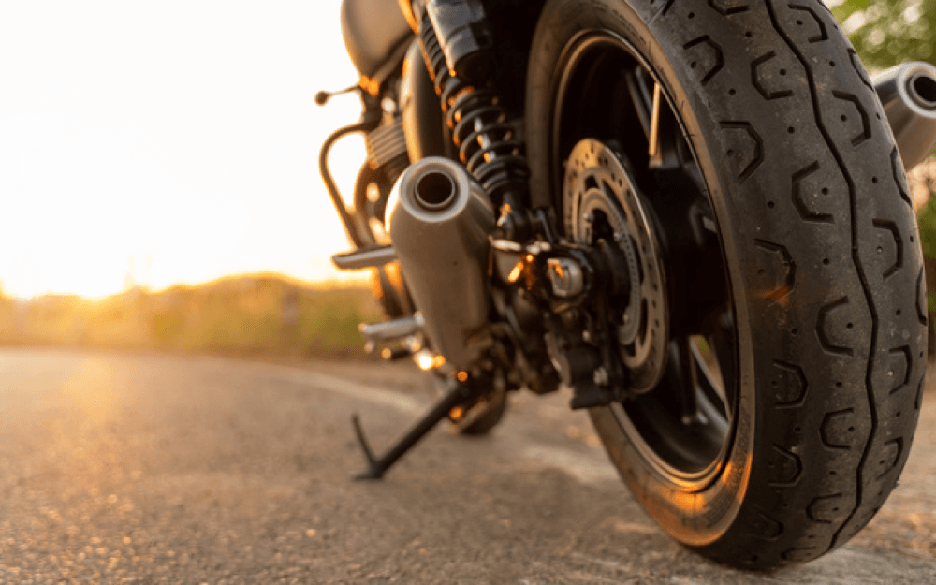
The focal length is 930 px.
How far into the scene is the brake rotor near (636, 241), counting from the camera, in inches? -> ~34.4 inches
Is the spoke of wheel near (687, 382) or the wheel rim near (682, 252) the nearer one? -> the wheel rim
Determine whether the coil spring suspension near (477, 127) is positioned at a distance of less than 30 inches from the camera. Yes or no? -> no
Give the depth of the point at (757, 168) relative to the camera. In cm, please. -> ~69.6 centimeters
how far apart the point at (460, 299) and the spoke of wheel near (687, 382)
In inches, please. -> ~10.6 inches
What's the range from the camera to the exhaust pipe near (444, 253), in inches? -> ~36.1 inches
